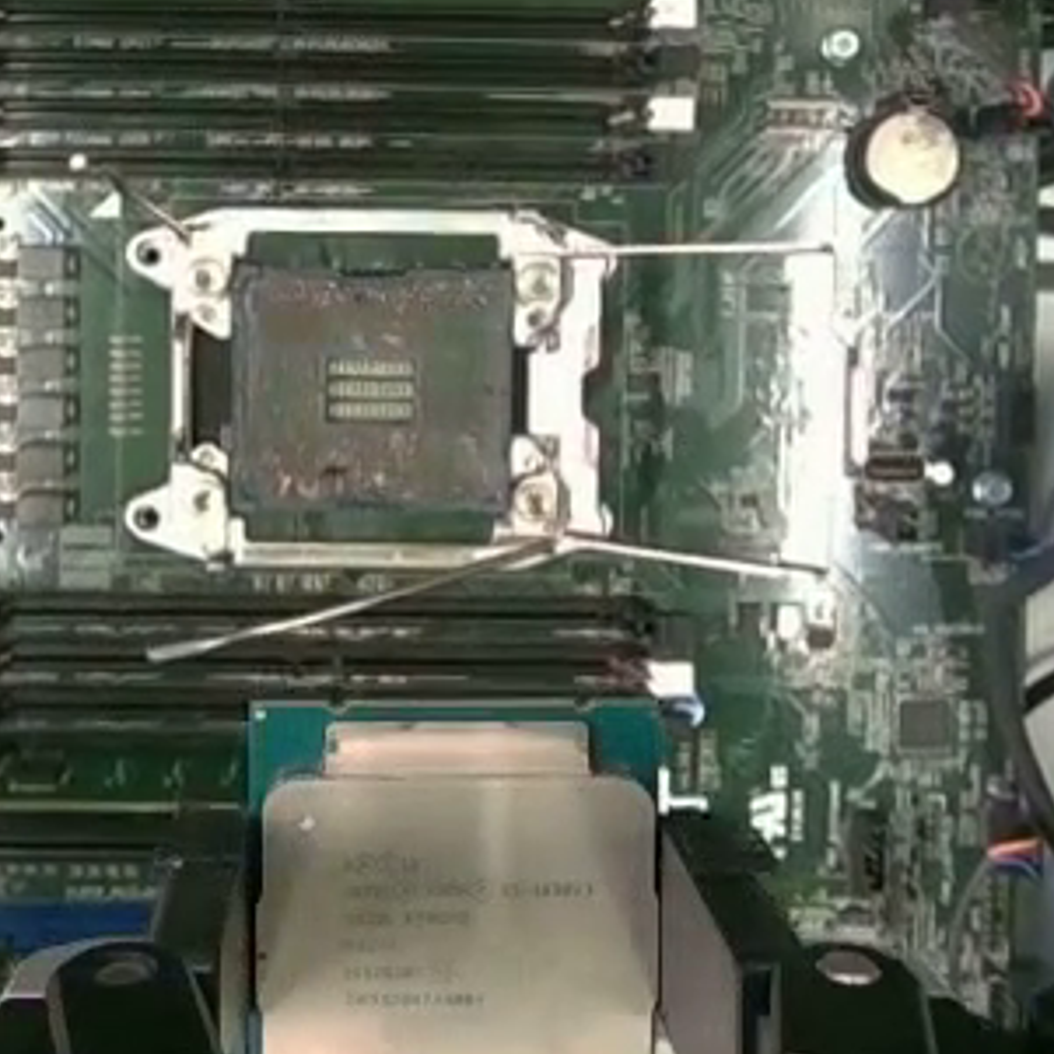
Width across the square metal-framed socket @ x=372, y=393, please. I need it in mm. My estimate is 86 millimetres.
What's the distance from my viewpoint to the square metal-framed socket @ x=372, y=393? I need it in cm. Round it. Looks like 29 centimetres.
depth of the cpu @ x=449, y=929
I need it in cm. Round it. I'd estimate 15 centimetres.
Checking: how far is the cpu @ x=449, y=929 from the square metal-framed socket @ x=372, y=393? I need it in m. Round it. Approximately 0.15 metres.
